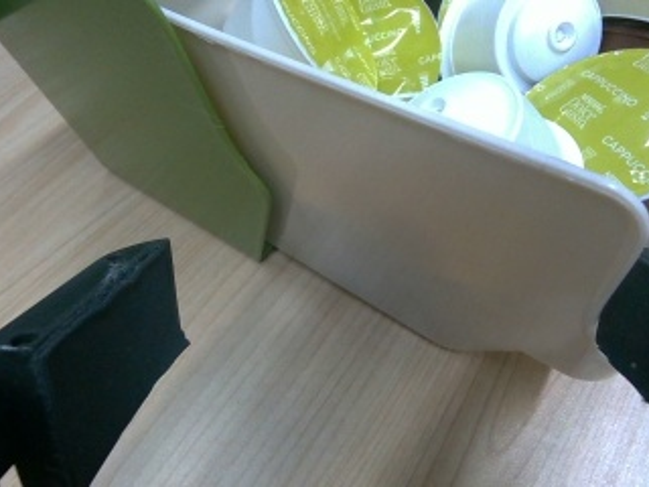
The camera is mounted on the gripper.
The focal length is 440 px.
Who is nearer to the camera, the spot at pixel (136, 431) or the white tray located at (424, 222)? white tray located at (424, 222)
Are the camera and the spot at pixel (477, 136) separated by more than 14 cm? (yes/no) no
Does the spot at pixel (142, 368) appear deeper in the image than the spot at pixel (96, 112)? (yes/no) no
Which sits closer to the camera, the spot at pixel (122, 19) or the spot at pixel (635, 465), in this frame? spot at pixel (122, 19)
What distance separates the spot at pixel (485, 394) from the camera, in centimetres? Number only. 15.7
